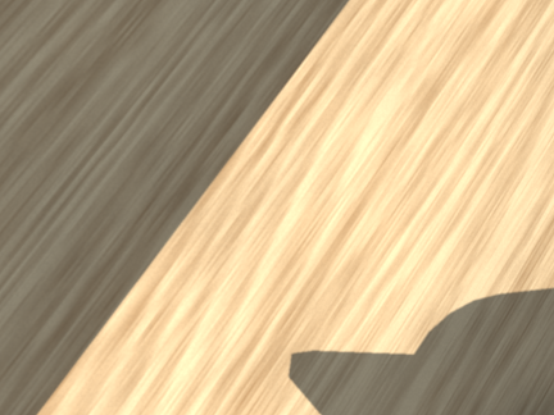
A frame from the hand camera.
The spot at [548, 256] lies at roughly 22.4 cm from the camera.
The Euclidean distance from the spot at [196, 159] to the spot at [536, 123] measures 11.1 cm.
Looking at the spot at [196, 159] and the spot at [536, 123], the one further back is the spot at [536, 123].
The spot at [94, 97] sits 17.5 cm from the camera.
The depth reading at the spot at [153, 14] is 18.1 cm.
